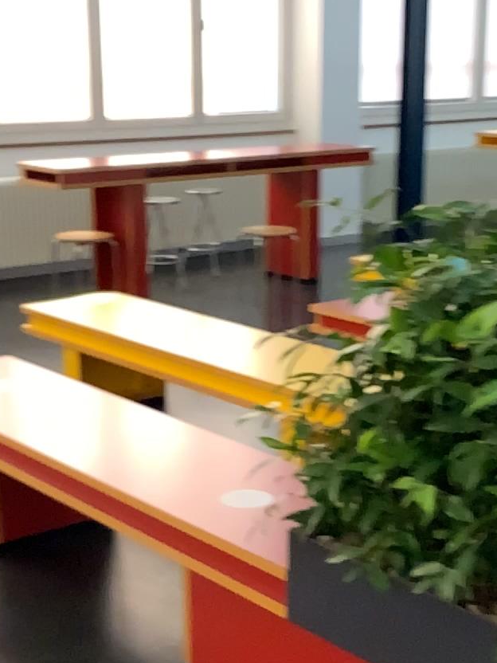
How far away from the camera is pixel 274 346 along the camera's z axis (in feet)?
16.2

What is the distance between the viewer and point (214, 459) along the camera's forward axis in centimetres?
353

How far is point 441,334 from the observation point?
2.42 meters

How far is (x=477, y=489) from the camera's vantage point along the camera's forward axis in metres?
2.38

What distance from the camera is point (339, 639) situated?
2727 millimetres

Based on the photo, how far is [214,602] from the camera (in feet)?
10.1
